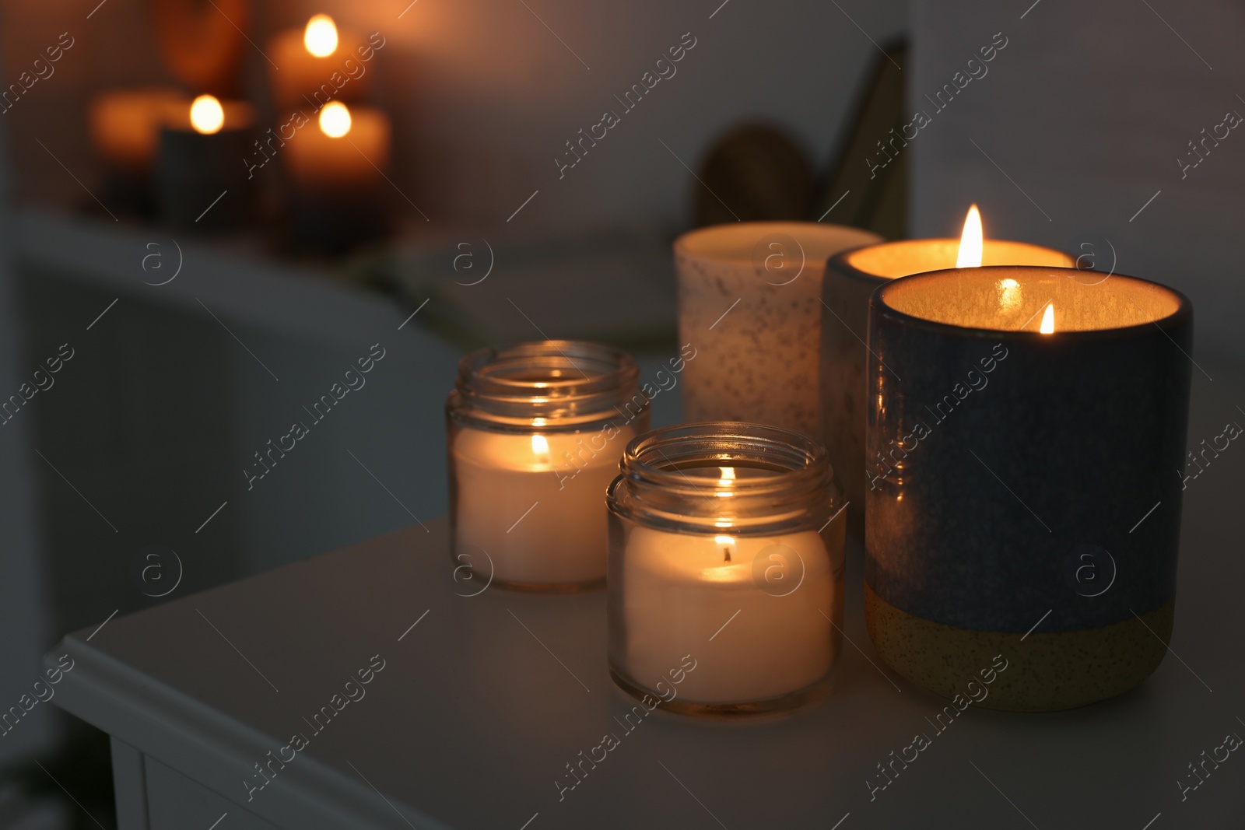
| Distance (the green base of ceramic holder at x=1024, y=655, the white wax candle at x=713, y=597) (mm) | 77 |
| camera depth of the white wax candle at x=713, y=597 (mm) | 464 |
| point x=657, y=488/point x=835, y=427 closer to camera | point x=657, y=488 |
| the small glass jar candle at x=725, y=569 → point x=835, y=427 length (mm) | 98 |
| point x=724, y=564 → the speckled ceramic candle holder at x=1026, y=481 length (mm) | 78 |
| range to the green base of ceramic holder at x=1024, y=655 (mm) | 457 |
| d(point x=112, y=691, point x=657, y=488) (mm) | 157 |
